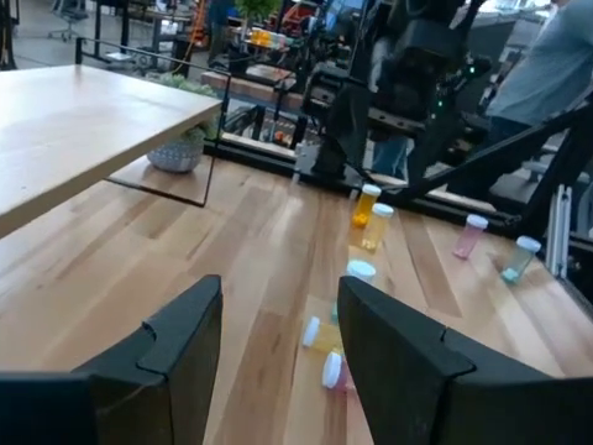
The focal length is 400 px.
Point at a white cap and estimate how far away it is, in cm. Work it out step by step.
Position in the image: (331, 370)
Endpoints: (326, 387), (337, 353)
Apparent size = √((337 - 326)² + (387 - 353)²) = 36 px
Physical size ≈ 2.8 cm
Depth = focal length × physical size / apparent size = 400 × 2.8 / 36 = 31.1 cm
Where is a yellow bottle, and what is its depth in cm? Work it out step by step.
Position in the image: (370, 192)
Endpoints: (356, 226), (373, 186)
Apparent size = √((373 - 356)² + (226 - 186)²) = 43 px
Physical size ≈ 6.6 cm
Depth = focal length × physical size / apparent size = 400 × 6.6 / 43 = 61.4 cm
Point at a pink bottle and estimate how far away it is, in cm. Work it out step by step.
Position in the image: (475, 221)
Endpoints: (459, 257), (479, 216)
Apparent size = √((479 - 459)² + (257 - 216)²) = 46 px
Physical size ≈ 6.6 cm
Depth = focal length × physical size / apparent size = 400 × 6.6 / 46 = 57.4 cm
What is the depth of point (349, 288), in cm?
9.8
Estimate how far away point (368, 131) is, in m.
0.410
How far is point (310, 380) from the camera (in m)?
0.323
